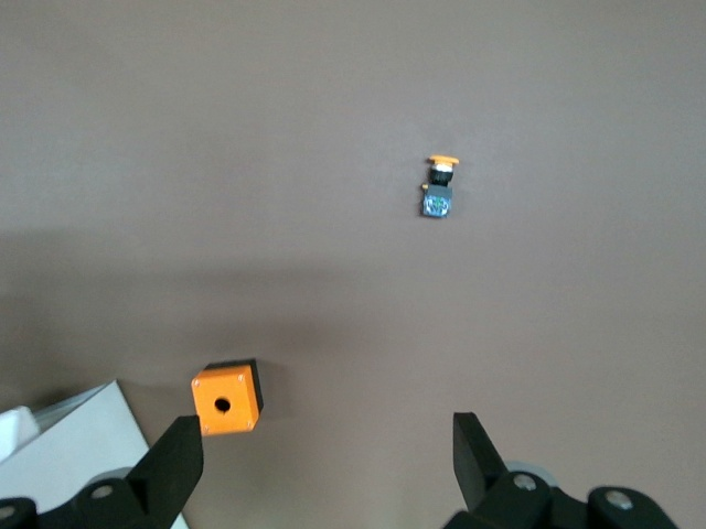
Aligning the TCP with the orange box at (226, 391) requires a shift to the left.
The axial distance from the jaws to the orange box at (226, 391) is 0.386m.
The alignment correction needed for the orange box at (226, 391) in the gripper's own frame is 0.156m to the left and 0.152m down.
